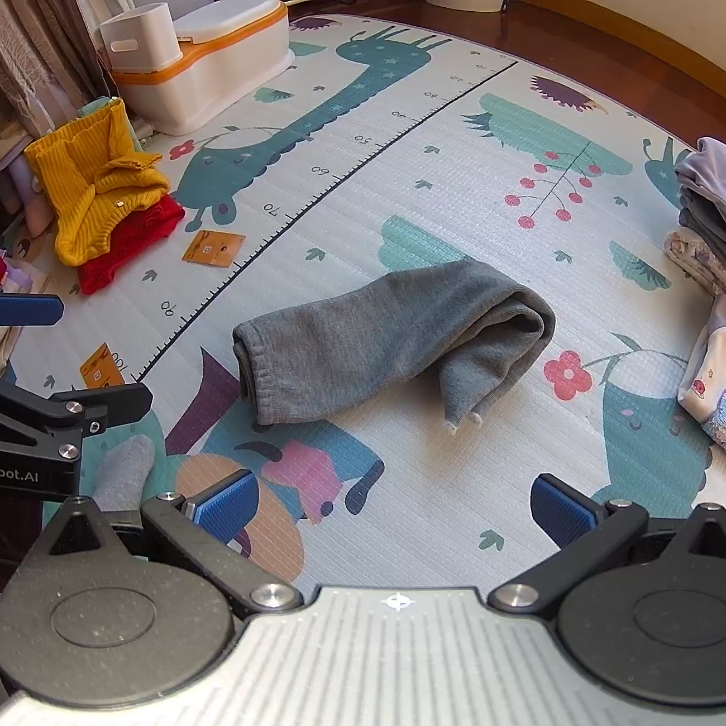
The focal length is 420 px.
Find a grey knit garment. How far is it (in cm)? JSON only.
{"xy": [311, 361], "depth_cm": 43.3}
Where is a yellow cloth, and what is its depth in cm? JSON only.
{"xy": [87, 167], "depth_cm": 54.0}
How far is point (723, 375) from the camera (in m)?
0.412
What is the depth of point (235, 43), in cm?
59.6
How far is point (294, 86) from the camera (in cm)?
71.4
